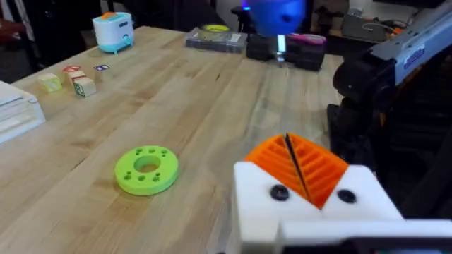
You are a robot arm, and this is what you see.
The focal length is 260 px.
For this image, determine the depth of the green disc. 34.5 cm, roughly.
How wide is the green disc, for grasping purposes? Around 8.6 cm across.
